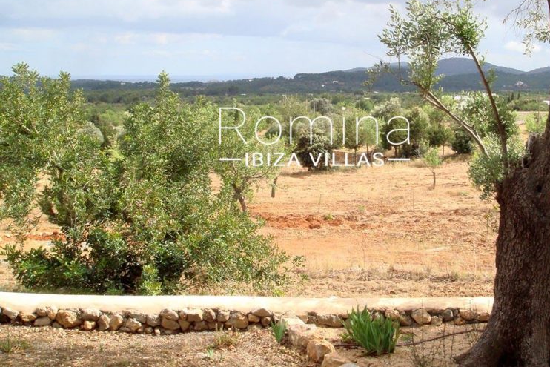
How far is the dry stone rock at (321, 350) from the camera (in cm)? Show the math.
Opposite edges: (305, 351), (335, 351)
Actual span ≈ 24.9 cm
Span in the image = 335 − 305 = 30 px
Focal length ≈ 600 px
Depth = focal length × actual span ÷ span in the image = 600 × 24.9 ÷ 30 = 498.0 cm
